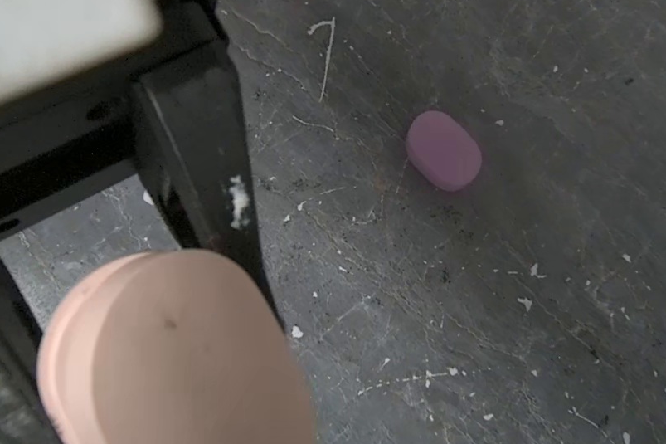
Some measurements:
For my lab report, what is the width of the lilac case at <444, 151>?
6.1cm
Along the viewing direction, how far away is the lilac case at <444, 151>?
40.4cm
